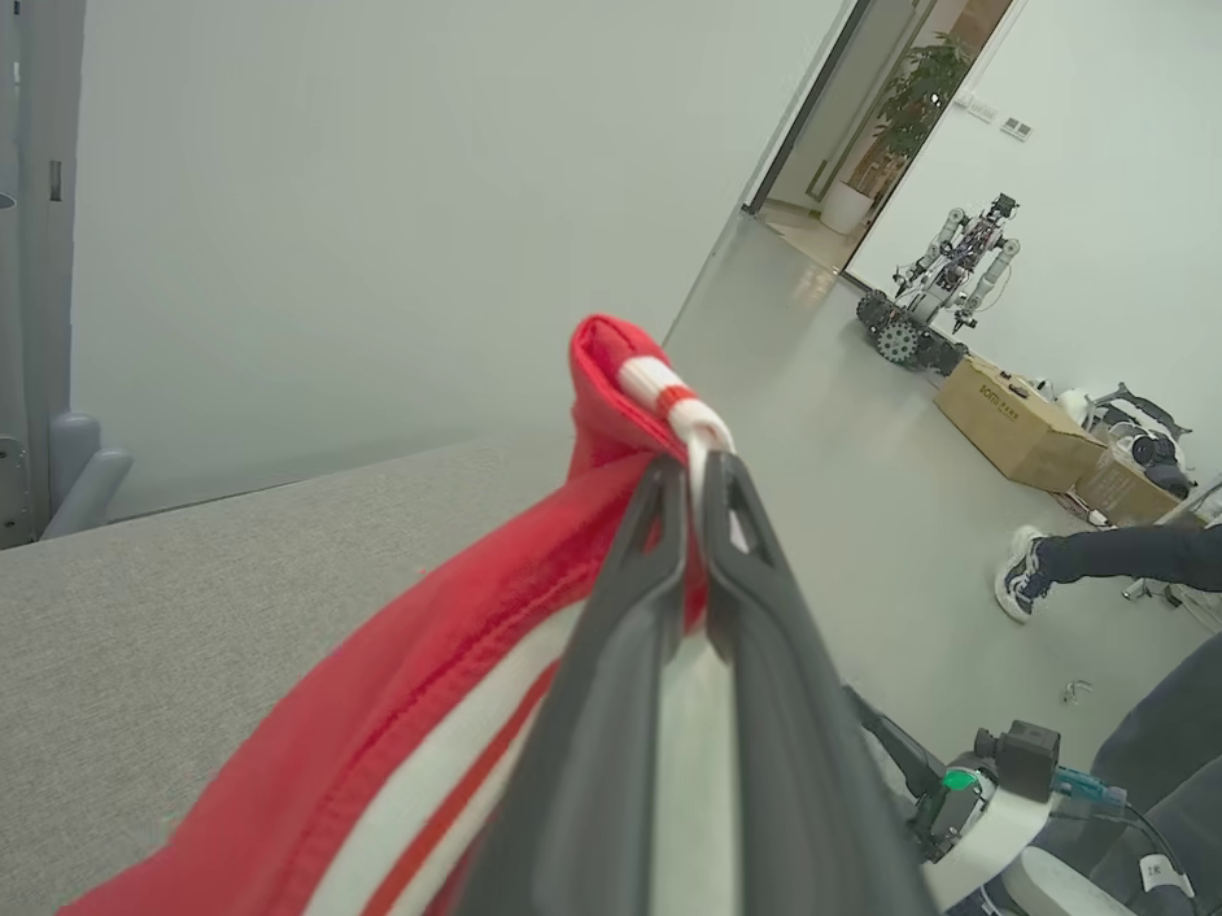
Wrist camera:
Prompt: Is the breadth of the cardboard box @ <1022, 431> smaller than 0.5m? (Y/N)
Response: Y

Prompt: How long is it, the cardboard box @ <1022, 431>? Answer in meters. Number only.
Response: 0.79

